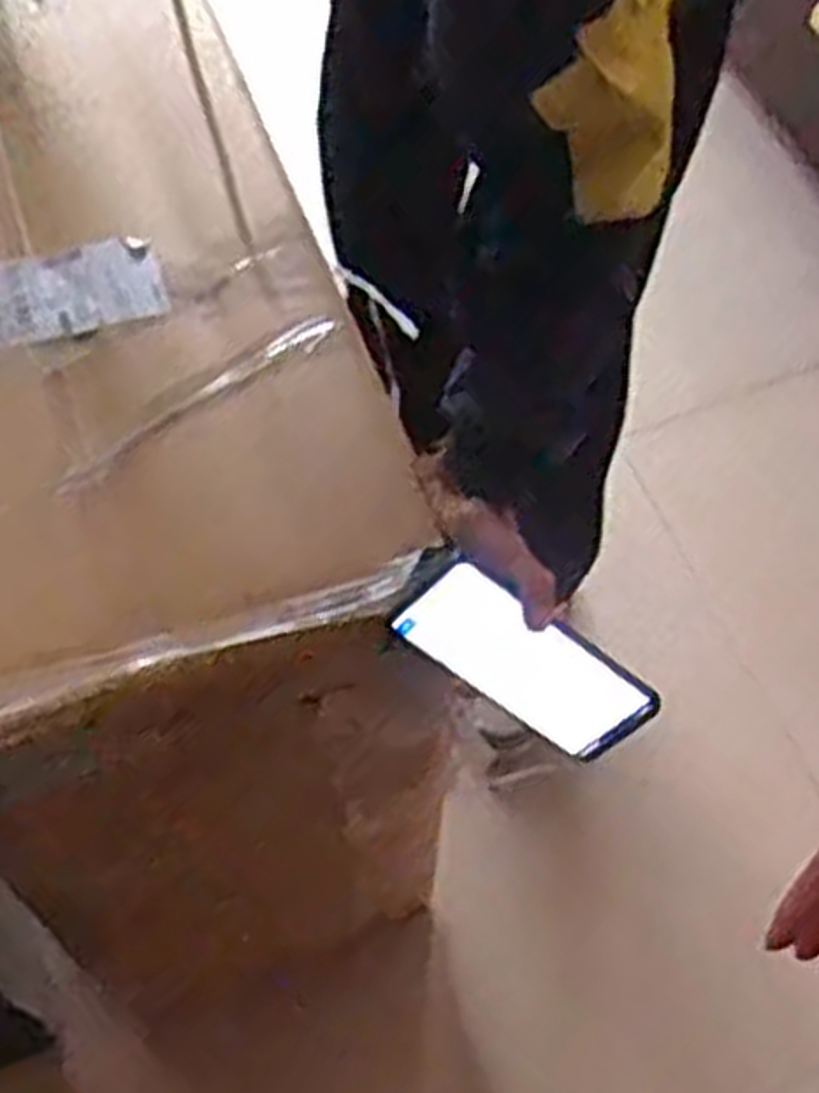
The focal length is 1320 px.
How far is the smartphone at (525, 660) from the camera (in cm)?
79.7
